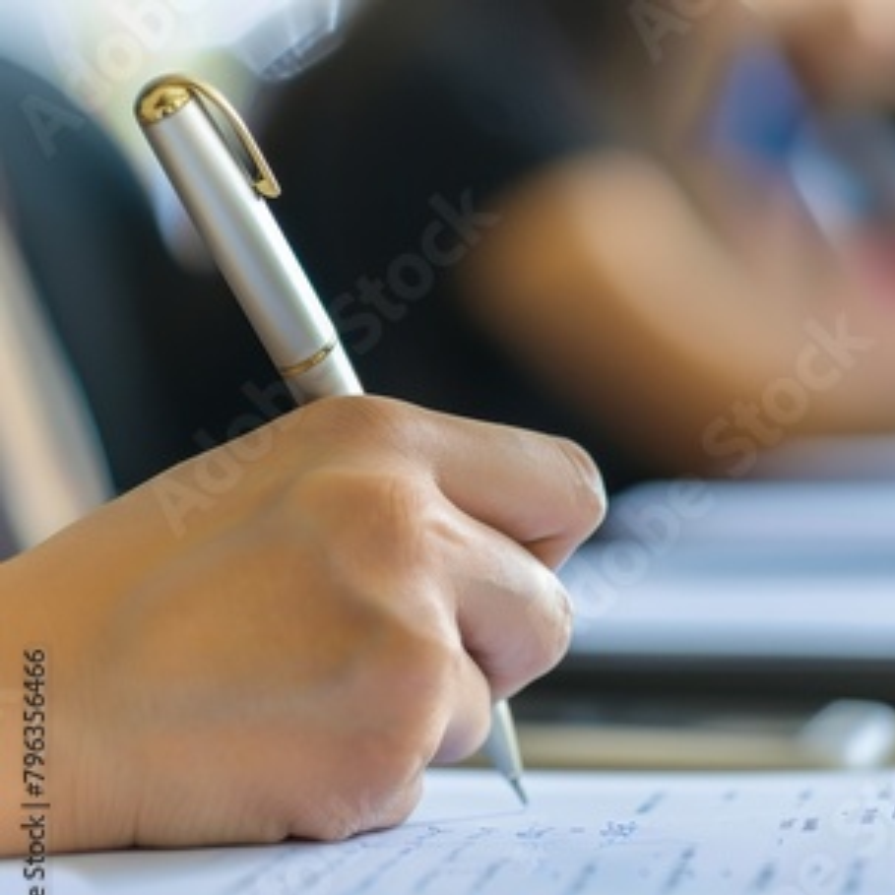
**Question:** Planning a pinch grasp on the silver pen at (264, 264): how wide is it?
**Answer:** 0.013 meters

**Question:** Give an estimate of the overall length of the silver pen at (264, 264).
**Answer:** 0.156 meters

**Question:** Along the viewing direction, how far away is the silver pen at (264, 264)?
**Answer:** 0.606 meters

